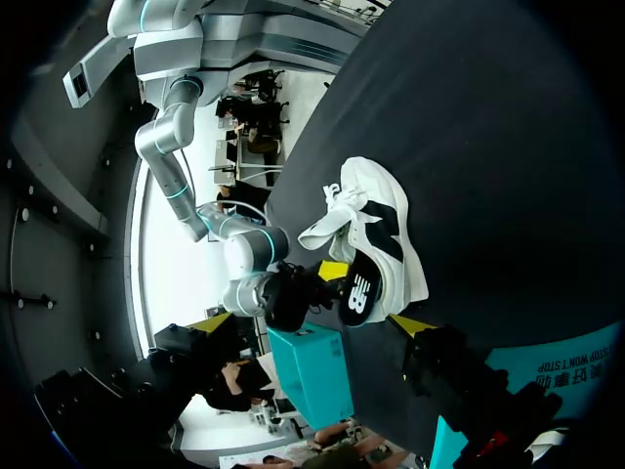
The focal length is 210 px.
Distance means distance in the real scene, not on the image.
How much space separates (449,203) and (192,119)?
675 millimetres

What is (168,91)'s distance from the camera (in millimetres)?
441

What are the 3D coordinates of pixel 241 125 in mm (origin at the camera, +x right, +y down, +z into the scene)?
(-1164, -1918, 2961)

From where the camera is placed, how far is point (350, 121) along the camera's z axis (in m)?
0.413

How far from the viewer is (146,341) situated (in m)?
2.076

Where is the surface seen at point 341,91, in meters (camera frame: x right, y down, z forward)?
(0.077, -0.375, 0.421)

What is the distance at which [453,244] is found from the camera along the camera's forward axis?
235mm

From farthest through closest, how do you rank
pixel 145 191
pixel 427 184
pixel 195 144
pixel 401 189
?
pixel 195 144, pixel 145 191, pixel 401 189, pixel 427 184

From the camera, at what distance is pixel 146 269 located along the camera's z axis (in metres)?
2.486

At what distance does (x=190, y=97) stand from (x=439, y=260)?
0.782 meters

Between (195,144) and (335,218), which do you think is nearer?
(335,218)

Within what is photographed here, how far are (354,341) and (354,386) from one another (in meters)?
0.154

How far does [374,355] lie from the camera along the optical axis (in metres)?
0.395

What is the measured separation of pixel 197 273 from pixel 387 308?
3.203 meters

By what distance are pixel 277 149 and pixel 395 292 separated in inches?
143.04

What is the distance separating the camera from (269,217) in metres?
1.139

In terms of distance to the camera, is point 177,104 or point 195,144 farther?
point 195,144

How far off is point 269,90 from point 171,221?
10.089 feet

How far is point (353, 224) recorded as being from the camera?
0.291 metres

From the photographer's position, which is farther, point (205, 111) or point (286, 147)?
point (205, 111)

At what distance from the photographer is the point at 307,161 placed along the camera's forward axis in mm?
636

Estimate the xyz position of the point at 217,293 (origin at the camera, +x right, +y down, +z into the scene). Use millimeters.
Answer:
(-1438, 832, 2872)

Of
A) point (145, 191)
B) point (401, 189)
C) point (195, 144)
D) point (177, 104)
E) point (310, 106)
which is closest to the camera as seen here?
point (401, 189)
